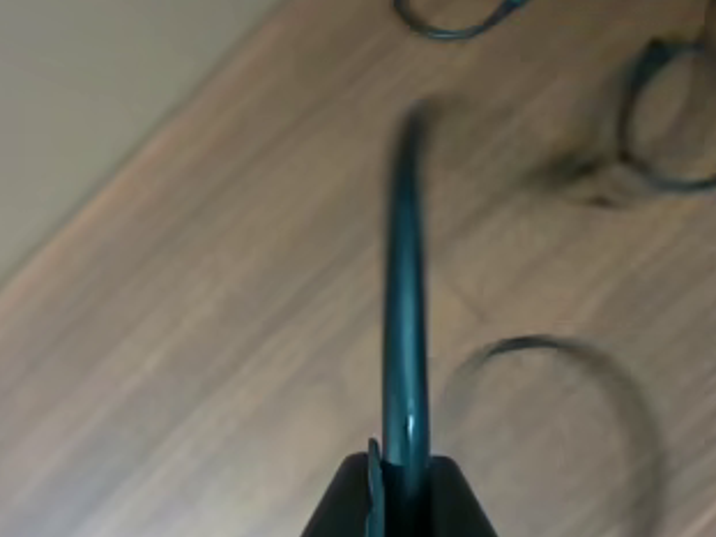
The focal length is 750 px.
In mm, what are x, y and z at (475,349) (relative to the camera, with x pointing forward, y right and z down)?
(481, 76, 51)

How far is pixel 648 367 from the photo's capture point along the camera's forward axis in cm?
43.4

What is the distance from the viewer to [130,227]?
0.642 m

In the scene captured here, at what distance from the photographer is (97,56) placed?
588mm

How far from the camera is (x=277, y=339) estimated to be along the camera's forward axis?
54.6 cm

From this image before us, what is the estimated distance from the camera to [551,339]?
46.3cm

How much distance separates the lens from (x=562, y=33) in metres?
0.528

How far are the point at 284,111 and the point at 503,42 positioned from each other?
0.187 m

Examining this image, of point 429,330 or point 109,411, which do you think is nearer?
point 429,330

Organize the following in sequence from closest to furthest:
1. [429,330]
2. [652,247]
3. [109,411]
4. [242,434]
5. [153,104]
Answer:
[652,247] < [429,330] < [242,434] < [109,411] < [153,104]

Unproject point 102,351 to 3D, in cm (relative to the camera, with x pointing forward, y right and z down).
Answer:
(60.9, -20.1, 6.5)

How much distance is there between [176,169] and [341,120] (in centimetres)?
15.5

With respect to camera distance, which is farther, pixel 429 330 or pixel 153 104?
pixel 153 104

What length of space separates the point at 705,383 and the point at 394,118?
0.288 meters

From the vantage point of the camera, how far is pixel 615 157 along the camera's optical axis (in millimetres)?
483

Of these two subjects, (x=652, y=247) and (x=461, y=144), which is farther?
(x=461, y=144)

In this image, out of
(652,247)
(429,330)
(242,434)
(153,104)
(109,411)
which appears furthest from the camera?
(153,104)

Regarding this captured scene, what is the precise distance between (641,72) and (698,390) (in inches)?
8.55

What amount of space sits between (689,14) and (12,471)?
0.608 m

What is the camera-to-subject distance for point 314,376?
0.524 m

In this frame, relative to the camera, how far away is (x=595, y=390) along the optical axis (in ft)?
1.453

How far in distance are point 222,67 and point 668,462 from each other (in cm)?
47.7

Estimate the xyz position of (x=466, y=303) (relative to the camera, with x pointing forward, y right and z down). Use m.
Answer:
(0.494, 0.072, 0.022)
